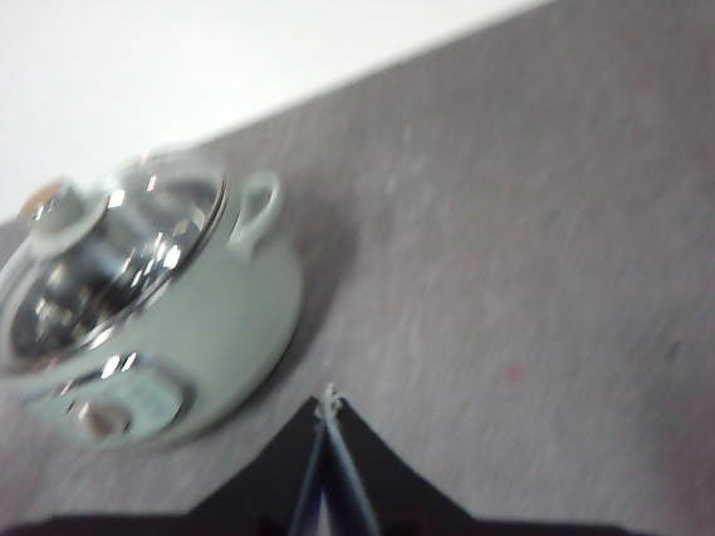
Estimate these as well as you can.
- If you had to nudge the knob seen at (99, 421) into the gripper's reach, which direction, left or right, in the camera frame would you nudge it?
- right
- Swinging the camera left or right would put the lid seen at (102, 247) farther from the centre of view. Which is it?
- right
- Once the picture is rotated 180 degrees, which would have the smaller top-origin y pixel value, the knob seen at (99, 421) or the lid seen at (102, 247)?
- the knob
